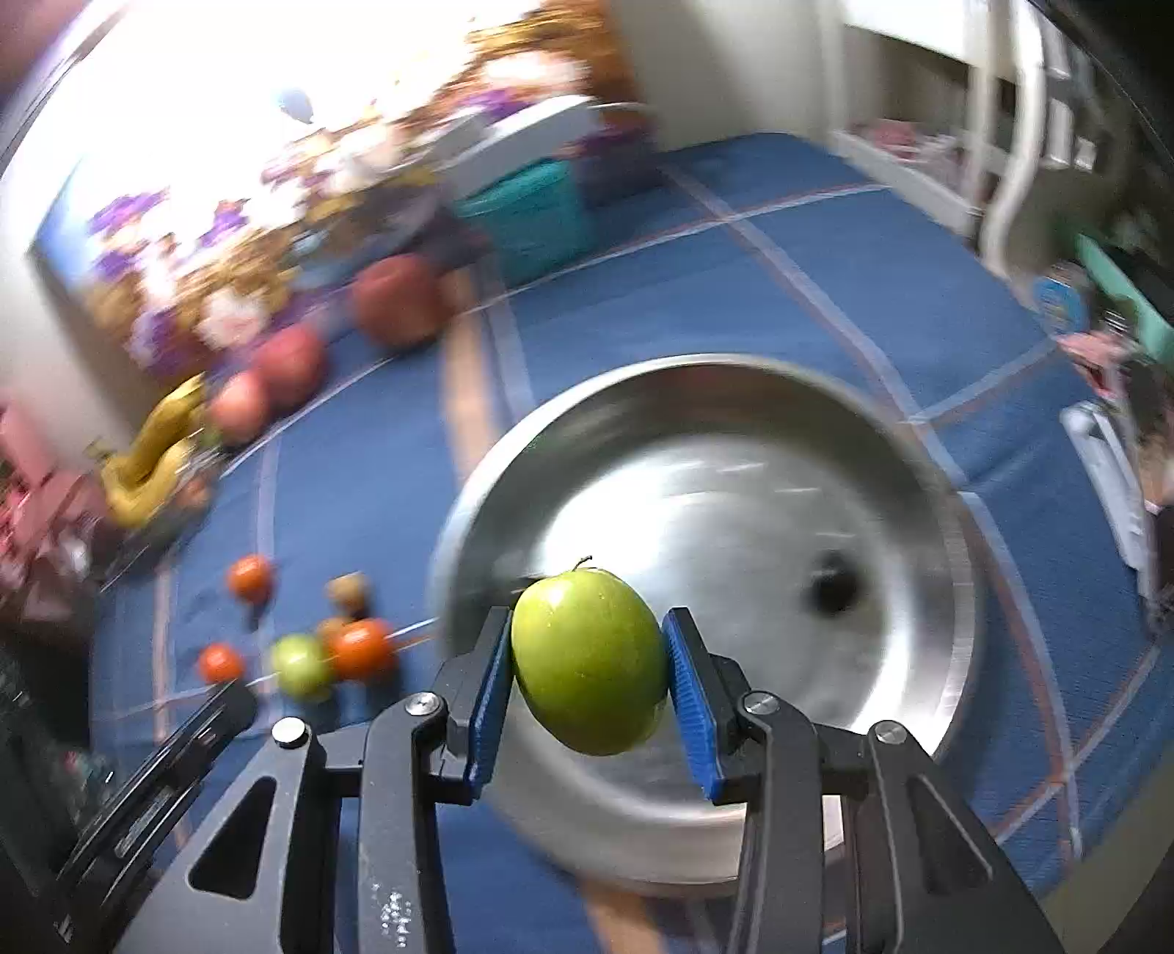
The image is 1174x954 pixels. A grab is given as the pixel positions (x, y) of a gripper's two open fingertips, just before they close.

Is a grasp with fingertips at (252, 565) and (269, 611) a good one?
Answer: Yes

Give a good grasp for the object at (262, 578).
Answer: [[241, 613], [285, 557]]

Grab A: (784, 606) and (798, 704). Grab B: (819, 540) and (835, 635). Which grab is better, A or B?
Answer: B

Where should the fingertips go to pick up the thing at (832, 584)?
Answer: [[830, 538], [842, 636]]

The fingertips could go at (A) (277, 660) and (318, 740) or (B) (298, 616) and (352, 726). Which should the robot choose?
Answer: B

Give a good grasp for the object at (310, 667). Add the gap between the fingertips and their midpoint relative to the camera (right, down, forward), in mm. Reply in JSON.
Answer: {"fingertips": [[316, 612], [355, 714]], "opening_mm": 74, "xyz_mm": [-154, 96, 233]}

